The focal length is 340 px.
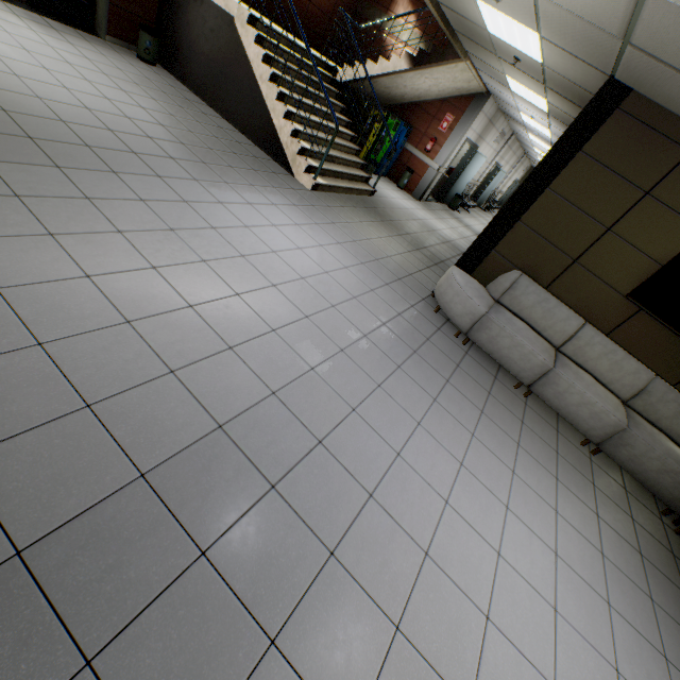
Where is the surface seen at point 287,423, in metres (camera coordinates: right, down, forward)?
(-0.37, 0.59, 2.42)

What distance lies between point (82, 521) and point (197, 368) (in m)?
1.07

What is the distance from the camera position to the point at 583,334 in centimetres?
465

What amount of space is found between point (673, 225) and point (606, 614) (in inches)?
165

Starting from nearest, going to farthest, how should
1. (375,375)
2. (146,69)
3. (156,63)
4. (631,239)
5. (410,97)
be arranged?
(375,375) < (631,239) < (146,69) < (156,63) < (410,97)

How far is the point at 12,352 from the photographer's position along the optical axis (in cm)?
186

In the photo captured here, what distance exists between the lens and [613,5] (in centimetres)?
276

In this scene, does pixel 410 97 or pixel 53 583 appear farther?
pixel 410 97

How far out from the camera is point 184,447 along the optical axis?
1.95m

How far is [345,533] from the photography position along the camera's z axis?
81.2 inches

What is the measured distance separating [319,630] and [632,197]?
543 centimetres

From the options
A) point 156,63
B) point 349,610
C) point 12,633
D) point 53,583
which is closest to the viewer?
point 12,633

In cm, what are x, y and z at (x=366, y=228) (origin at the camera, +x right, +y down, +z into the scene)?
(49, -210, 644)

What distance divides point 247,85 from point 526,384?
7234 millimetres

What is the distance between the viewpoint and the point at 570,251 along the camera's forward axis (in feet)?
15.1

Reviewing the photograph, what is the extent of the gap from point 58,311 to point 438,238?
27.4ft

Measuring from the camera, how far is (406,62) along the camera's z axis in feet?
25.7

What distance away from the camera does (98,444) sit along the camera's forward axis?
5.74 ft

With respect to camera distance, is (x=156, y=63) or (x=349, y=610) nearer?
(x=349, y=610)

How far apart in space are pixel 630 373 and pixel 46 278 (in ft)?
20.6

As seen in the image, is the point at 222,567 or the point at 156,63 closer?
the point at 222,567

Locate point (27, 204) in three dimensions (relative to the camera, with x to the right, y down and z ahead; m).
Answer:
(-2.45, -1.06, 2.66)

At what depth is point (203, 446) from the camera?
2.01 metres
